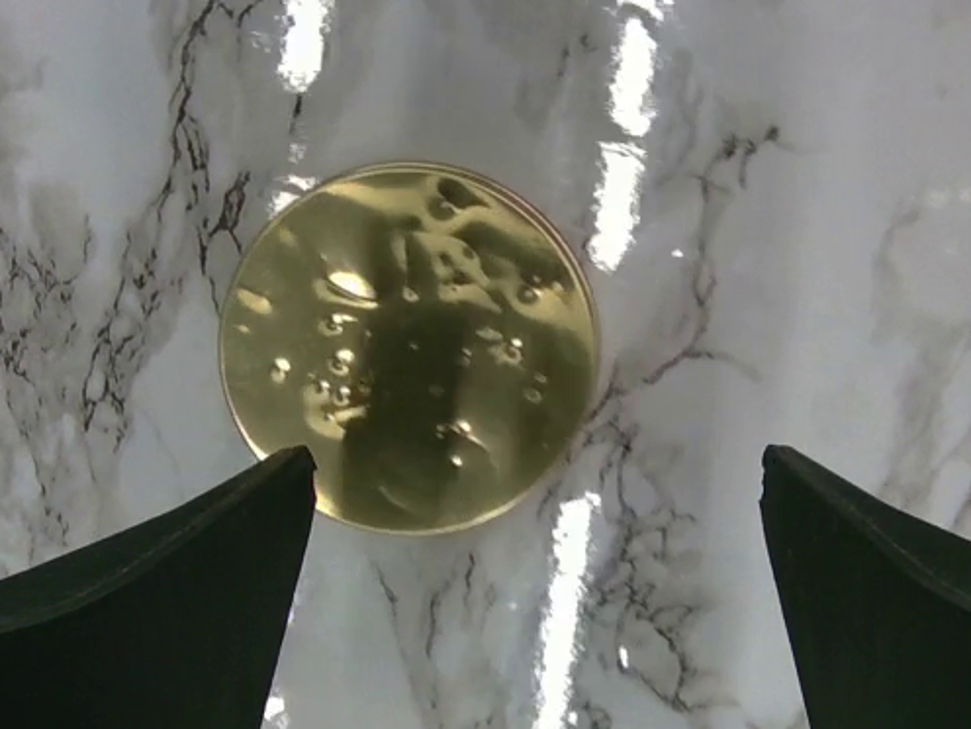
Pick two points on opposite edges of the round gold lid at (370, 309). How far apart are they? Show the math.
Real span ≈ 8.0 cm
Endpoints: (271, 221), (548, 466)
Span in pixels = sqrt((548 - 271)^2 + (466 - 221)^2) = 370 px
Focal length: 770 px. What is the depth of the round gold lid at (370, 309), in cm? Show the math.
Depth = focal length * real span / span in pixels = 770 * 8.0 / 370 = 16.6 cm
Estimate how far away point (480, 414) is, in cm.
17.2
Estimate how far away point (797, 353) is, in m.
0.186
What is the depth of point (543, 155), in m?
0.173
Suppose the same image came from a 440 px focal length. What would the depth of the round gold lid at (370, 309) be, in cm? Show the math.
Depth = focal length * real span / span in pixels = 440 * 8.0 / 370 = 9.5 cm
